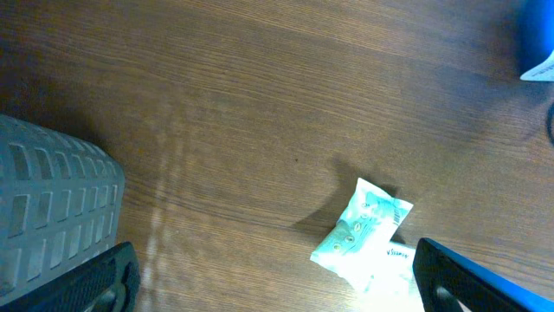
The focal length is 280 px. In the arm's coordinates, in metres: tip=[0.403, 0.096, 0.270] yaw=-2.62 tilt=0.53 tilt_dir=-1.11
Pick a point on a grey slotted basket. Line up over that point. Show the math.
Grey slotted basket: at (62, 180)
Going straight down, the gripper lands at: (269, 197)
Error right in the image ~ -0.169 m
Error up in the image ~ 0.022 m
Image right, in the arm's axes = (cos(yaw), sin(yaw)) = (cos(-2.62), sin(-2.62)) = (-0.867, -0.498)
Image up, in the arm's axes = (-sin(yaw), cos(yaw)) = (0.498, -0.867)
Move = error right * image right + error up * image up = -0.169 * (-0.867, -0.498) + 0.022 * (0.498, -0.867) = (0.157, 0.065) m
New position = tip + move = (0.403, 0.096) + (0.157, 0.065) = (0.560, 0.161) m
Distance to move = sqrt(0.157**2 + 0.065**2) = 0.170 m
Already lined up (within 0.02 m)? 0.170 >= 0.02, so no
